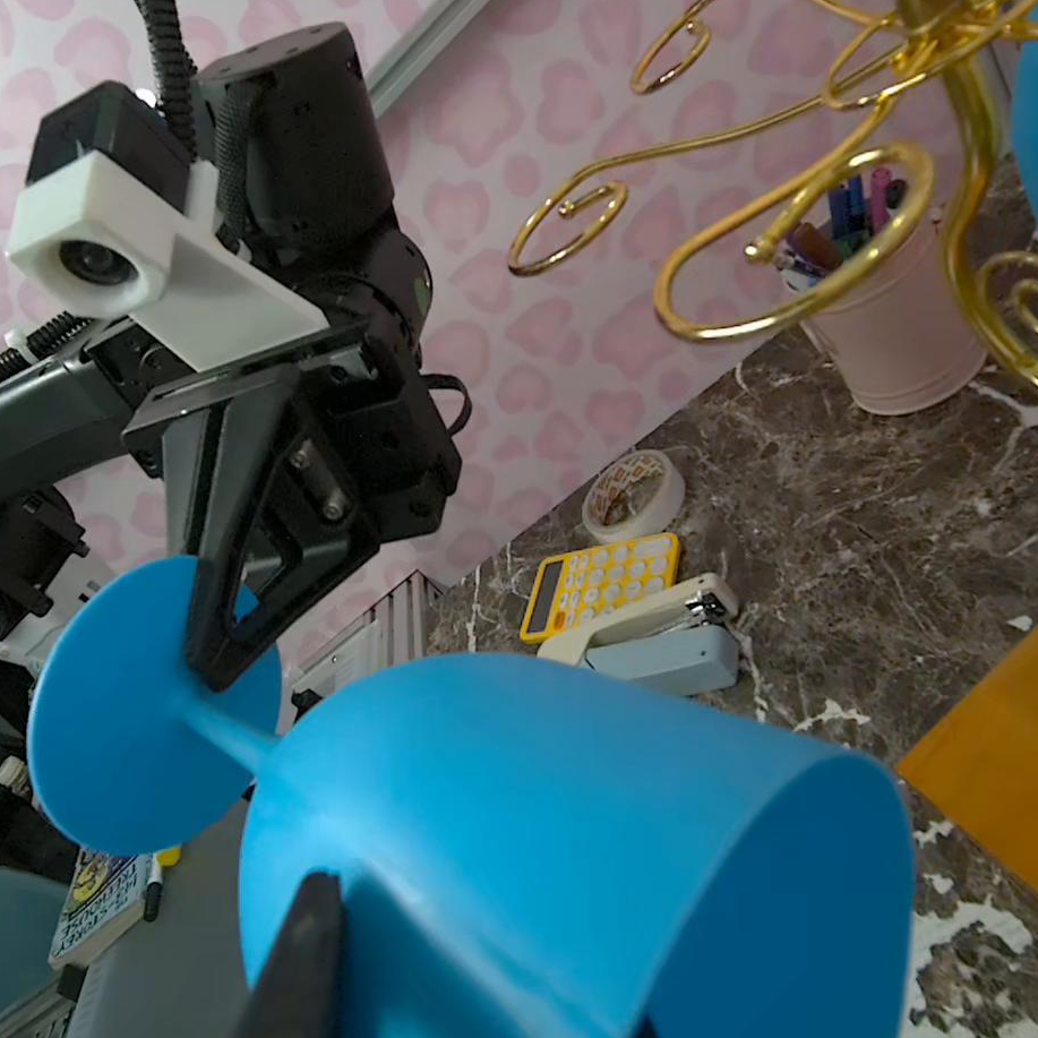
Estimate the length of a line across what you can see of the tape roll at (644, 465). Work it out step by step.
Physical span ≈ 9.8 cm
Opposite edges: (582, 506), (683, 483)
Span in pixels = sqrt((683 - 582)^2 + (506 - 483)^2) = 104 px
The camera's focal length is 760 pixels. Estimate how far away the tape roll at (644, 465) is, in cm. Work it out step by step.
Distance from the camera = focal length * physical span / span in pixels = 760 * 9.8 / 104 = 71.6 cm
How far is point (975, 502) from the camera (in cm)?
47.0
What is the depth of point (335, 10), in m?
0.638
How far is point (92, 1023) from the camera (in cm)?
78.1
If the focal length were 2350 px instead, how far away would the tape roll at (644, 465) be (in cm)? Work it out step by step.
Distance from the camera = focal length * physical span / span in pixels = 2350 * 9.8 / 104 = 221.4 cm
